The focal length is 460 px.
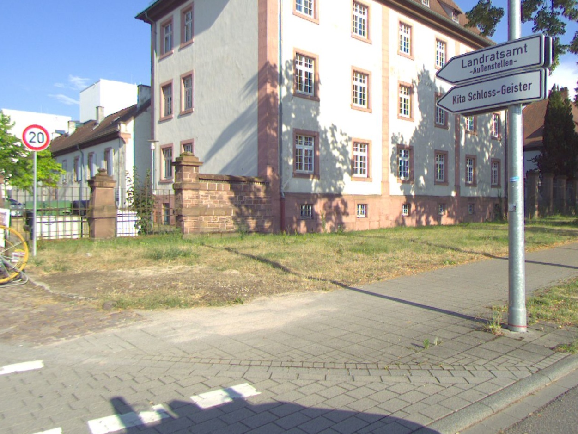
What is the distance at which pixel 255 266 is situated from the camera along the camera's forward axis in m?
9.81

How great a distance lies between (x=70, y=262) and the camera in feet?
33.6

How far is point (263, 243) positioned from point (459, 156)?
1899 cm

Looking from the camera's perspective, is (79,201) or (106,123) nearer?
(79,201)

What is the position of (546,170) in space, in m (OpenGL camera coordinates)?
(24.91, 4.32, -43.96)

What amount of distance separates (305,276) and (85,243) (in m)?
7.47

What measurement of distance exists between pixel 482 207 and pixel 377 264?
75.4 feet

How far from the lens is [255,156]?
18864mm

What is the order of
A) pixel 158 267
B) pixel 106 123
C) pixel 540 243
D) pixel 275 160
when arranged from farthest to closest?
pixel 106 123 → pixel 275 160 → pixel 540 243 → pixel 158 267

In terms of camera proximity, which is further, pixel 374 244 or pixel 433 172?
pixel 433 172

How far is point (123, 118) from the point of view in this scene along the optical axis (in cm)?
3383

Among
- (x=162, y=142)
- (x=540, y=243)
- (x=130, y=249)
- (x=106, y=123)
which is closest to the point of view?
(x=130, y=249)

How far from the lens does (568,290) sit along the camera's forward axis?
7.60 m

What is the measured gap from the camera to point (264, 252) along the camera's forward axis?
11.4 meters

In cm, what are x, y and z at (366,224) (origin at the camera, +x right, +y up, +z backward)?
(381, -36, -2244)

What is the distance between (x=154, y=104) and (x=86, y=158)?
39.1 feet

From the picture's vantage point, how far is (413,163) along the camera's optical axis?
2517cm

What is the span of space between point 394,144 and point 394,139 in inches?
11.8

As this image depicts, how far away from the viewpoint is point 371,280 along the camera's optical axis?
28.4 ft

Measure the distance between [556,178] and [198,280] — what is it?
40155mm

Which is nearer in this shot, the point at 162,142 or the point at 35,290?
the point at 35,290

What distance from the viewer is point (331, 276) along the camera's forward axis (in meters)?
8.87

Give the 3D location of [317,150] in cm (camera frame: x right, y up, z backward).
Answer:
(124, 282, -2019)
